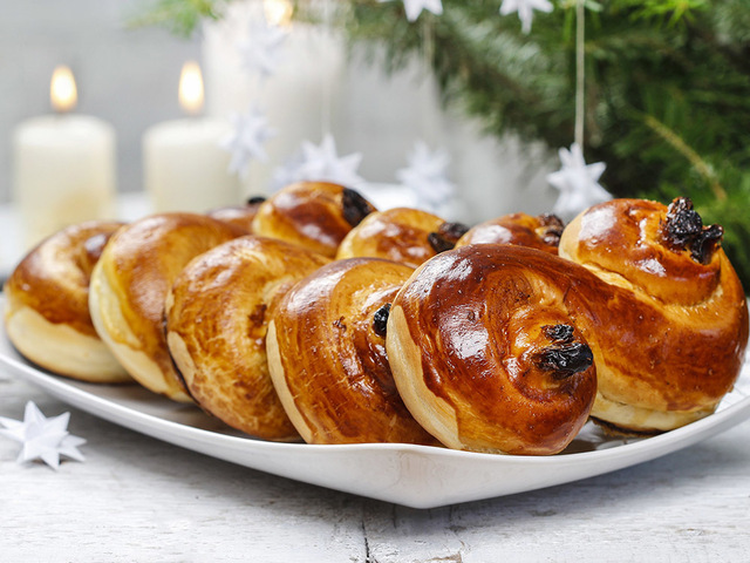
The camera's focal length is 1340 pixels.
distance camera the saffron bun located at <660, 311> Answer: Close to 0.443 m.
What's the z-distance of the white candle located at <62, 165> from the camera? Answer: Maybe 0.827 m.
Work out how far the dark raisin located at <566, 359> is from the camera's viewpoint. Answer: Close to 0.407 m.
